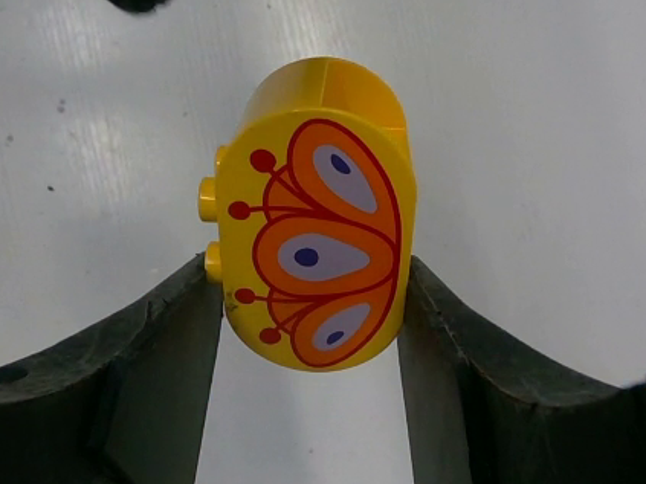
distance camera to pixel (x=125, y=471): 0.082 m
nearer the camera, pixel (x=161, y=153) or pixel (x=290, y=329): pixel (x=290, y=329)
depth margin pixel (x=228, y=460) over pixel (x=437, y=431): 0.331 m
